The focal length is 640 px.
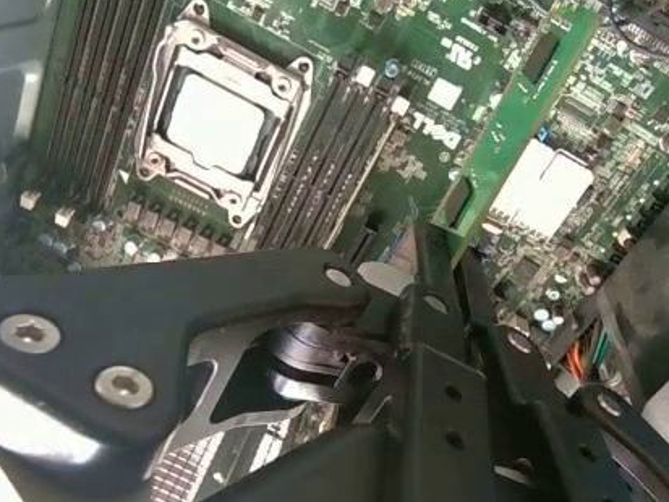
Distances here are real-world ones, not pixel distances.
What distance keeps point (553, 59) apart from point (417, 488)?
0.124 metres

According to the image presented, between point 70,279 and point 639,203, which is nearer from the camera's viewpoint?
point 70,279

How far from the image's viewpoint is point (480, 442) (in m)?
0.085

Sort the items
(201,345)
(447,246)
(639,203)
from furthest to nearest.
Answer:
1. (639,203)
2. (447,246)
3. (201,345)

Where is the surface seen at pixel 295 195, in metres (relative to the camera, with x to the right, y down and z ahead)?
(-0.021, -0.030, 0.356)

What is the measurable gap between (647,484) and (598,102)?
0.243 metres

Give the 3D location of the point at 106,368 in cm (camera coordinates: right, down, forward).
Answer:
(-2.7, 1.4, 7.7)

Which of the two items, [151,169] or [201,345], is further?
[151,169]

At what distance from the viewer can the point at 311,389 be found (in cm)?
11.3

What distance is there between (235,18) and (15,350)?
10.89 inches

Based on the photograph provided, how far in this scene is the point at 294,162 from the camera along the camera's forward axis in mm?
347

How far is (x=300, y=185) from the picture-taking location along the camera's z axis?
35.3 centimetres

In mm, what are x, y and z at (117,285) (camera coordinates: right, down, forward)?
(-30, 5, 91)

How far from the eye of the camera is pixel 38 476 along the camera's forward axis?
0.240ft

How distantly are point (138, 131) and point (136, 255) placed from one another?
76 mm

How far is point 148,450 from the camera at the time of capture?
0.072m

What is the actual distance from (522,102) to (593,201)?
186mm

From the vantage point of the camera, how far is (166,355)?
0.272 feet

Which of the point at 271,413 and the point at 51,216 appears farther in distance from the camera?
the point at 51,216

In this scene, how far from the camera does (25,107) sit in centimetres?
35.9

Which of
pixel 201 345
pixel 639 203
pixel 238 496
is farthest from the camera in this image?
pixel 639 203

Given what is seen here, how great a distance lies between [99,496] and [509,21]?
0.928 feet

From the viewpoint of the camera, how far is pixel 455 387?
9.5 centimetres
